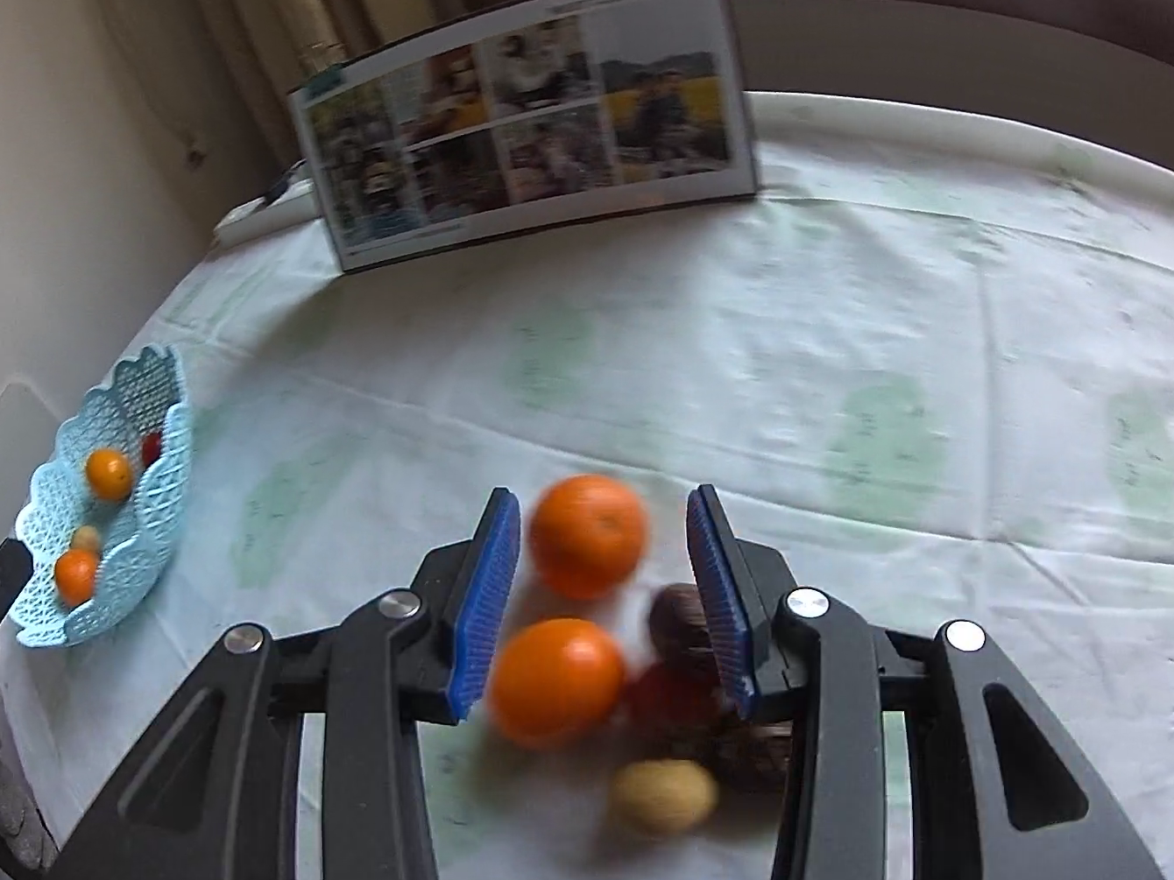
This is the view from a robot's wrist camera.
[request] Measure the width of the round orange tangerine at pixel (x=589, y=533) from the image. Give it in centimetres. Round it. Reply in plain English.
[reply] The real width of the round orange tangerine at pixel (x=589, y=533) is roughly 4 centimetres.
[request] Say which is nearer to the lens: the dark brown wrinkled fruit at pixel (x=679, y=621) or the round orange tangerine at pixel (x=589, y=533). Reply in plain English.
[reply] Between the dark brown wrinkled fruit at pixel (x=679, y=621) and the round orange tangerine at pixel (x=589, y=533), the one more in the foreground is the dark brown wrinkled fruit.
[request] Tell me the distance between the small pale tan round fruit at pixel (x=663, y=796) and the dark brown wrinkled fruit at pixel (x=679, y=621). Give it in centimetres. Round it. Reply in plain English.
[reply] Taking depth into account, the small pale tan round fruit at pixel (x=663, y=796) and the dark brown wrinkled fruit at pixel (x=679, y=621) are 5 centimetres apart.
